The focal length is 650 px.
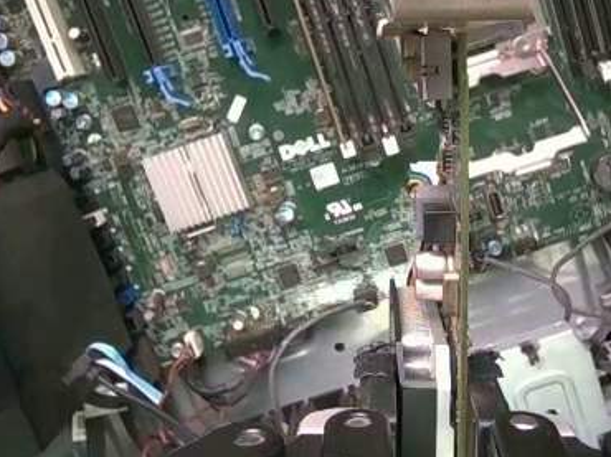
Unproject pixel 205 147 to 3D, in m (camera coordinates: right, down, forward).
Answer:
(-0.050, -0.041, 0.336)

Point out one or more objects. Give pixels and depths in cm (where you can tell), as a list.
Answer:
- thin dark gpu (459, 129)
- green motherboard (276, 73): 33.2 cm

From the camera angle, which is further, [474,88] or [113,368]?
[474,88]

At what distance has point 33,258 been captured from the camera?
286 mm

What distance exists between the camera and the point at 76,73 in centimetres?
33.0

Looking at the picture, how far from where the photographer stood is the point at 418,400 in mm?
123

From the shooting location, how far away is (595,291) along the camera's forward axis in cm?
36.5

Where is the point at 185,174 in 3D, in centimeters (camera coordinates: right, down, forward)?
(-6.0, -2.8, 34.1)

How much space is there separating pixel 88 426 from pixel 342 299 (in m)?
0.137

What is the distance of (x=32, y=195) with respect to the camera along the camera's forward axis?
300 millimetres

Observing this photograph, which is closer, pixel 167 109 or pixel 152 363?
pixel 167 109

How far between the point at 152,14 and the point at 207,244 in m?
0.122

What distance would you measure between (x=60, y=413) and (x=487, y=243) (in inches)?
8.48

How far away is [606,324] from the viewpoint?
359 millimetres

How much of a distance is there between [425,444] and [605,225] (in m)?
0.263

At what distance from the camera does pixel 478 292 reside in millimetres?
364

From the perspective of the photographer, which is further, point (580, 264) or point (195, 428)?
point (195, 428)

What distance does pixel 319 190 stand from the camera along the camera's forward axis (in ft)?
1.135
